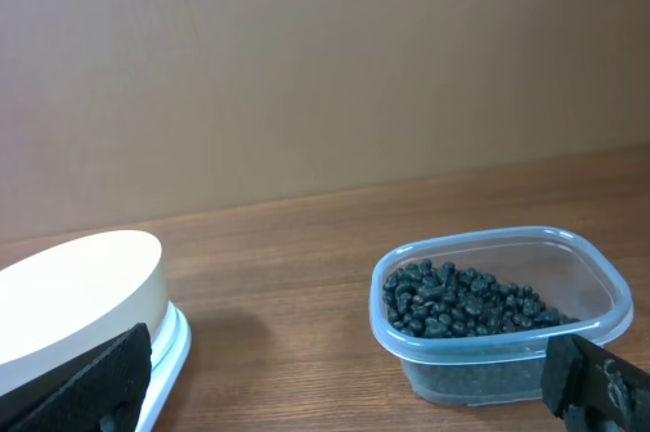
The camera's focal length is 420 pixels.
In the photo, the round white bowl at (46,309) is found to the left of the gripper.
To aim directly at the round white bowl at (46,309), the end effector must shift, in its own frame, down.
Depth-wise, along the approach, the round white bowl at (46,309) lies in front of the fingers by 22.3 centimetres.
